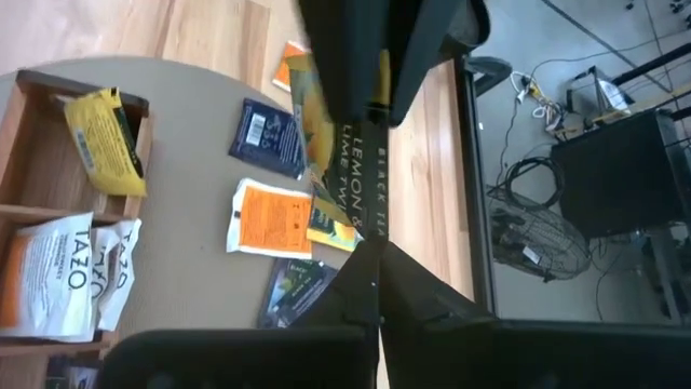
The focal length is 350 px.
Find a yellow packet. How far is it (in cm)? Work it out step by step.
Position in the image: (105, 137)
Edges: (88, 93), (121, 195)
Span in the image = √((121 − 88)² + (195 − 93)²) = 107 px
True span ≈ 6.6 cm
Distance from the camera = focal length × true span / span in the image = 350 × 6.6 / 107 = 21.6 cm
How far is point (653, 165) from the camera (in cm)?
176.7
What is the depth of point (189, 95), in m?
0.319
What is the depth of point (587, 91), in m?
2.740
